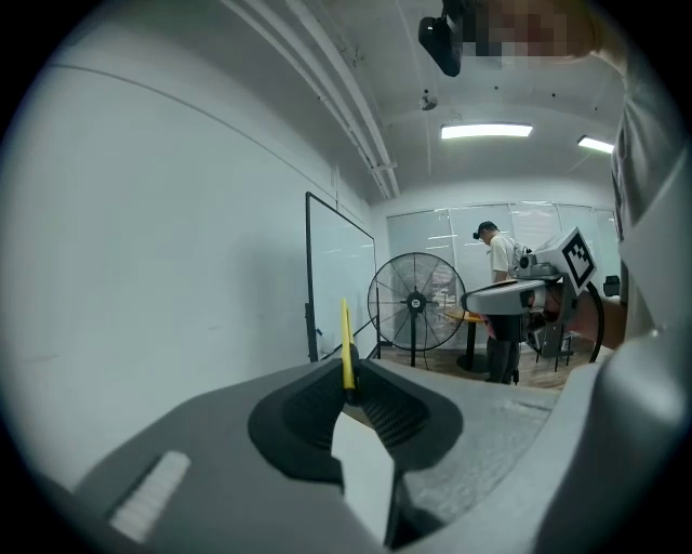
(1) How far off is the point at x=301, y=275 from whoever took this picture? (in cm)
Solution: 113 cm
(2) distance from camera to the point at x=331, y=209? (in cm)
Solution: 97 cm
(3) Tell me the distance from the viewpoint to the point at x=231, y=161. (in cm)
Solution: 65 cm
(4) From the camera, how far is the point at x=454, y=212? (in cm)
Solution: 219 cm
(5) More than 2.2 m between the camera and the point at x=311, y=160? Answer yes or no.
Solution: no
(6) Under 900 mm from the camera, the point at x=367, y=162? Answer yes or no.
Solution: no
